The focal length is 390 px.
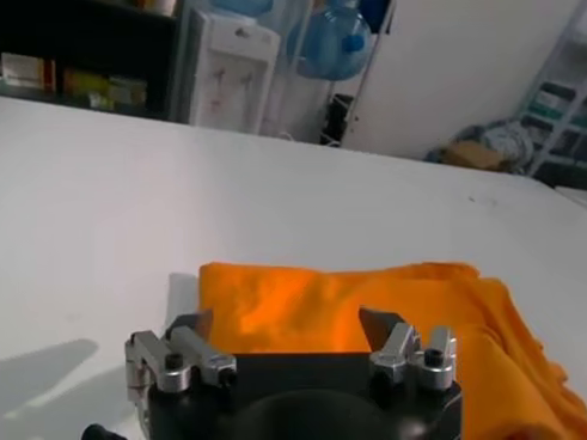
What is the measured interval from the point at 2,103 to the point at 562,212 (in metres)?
0.946

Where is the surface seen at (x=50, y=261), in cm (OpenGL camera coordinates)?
(-18.2, -3.1, -28.4)

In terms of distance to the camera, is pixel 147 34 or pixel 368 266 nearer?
pixel 368 266

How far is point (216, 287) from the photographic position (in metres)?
0.289

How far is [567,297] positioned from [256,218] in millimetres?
375

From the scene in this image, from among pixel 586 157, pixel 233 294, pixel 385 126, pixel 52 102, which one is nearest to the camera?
pixel 233 294

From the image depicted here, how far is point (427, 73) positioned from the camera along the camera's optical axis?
7.234ft

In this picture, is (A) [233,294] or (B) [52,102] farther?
(B) [52,102]

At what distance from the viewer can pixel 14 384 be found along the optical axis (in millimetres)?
201

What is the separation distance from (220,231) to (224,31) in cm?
120.5

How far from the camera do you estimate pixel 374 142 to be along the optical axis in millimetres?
2349

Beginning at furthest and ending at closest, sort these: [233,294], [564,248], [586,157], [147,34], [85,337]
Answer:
[586,157] > [147,34] > [564,248] > [233,294] > [85,337]

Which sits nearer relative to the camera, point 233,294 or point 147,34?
point 233,294

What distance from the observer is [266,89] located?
156.5 centimetres

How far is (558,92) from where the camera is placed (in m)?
2.451

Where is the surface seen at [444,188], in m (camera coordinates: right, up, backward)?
(0.260, 0.055, -0.695)

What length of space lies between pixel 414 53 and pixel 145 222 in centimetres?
210.6

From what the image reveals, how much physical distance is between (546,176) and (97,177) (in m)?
2.982

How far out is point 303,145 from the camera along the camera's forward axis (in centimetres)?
68.0

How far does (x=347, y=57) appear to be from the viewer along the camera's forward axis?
1517 mm

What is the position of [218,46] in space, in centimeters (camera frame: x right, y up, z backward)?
(-26.9, 61.8, -138.6)

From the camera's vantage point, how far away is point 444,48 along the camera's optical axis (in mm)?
2156
